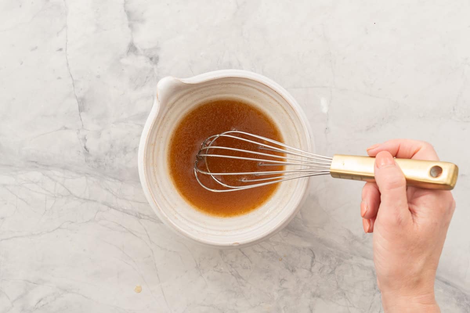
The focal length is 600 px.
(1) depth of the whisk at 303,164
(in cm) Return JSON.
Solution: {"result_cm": 56.2}
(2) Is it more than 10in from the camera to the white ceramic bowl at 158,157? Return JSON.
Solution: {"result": true}
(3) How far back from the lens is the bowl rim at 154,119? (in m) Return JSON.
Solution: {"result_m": 0.585}
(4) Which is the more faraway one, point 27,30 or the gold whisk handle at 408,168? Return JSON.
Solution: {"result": "point 27,30"}
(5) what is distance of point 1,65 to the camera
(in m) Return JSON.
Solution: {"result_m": 0.674}
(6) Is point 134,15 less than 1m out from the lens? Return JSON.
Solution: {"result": true}
